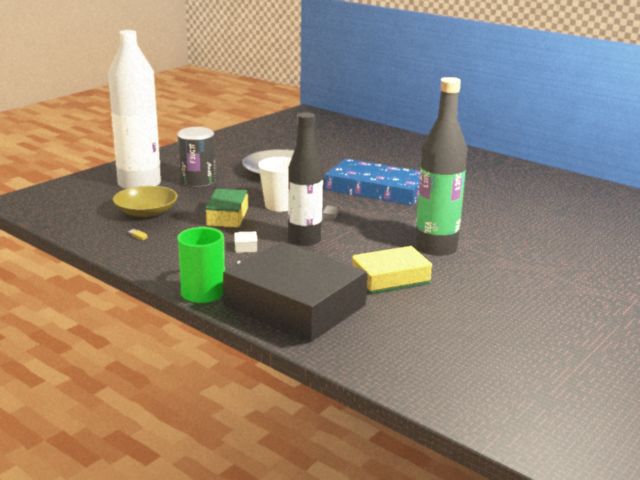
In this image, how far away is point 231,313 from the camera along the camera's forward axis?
1.238m

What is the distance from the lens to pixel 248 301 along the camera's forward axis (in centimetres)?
122.0

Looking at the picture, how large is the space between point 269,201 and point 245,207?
0.049 meters

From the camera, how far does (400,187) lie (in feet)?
5.353

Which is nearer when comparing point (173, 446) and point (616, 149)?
point (616, 149)

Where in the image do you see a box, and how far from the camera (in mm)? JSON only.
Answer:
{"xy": [374, 181], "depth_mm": 1658}

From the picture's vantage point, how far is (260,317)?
3.988ft

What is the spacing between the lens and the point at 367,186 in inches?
65.39

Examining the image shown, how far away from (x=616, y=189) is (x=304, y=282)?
86.0 centimetres

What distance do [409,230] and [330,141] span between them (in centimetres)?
53.8

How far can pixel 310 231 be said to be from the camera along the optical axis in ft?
4.751

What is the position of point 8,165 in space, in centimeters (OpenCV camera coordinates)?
(-160.6, -38.4, 423.2)

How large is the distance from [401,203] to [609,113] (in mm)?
501

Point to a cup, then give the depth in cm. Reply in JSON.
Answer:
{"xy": [275, 182], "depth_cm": 156.3}

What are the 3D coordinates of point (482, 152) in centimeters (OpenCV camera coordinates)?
(38.5, -20.7, 194.4)

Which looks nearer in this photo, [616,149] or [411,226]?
[411,226]

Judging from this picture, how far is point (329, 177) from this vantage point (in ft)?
5.542

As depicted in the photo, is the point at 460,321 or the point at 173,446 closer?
the point at 460,321

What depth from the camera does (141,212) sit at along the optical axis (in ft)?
4.998
